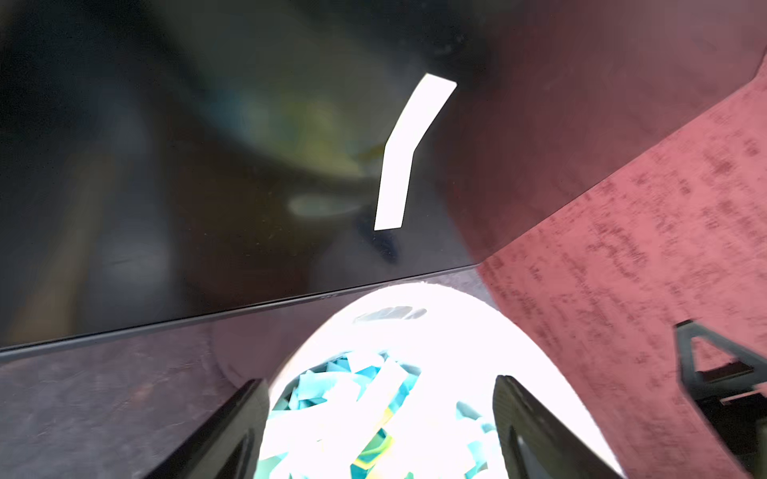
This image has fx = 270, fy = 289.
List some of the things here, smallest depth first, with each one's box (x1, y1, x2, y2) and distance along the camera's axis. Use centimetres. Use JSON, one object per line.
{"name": "glossy black panel", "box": [0, 0, 498, 347], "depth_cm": 9.2}
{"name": "white paper strip", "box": [374, 73, 457, 230], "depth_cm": 11.7}
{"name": "white bin", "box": [269, 283, 625, 477], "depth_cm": 24.3}

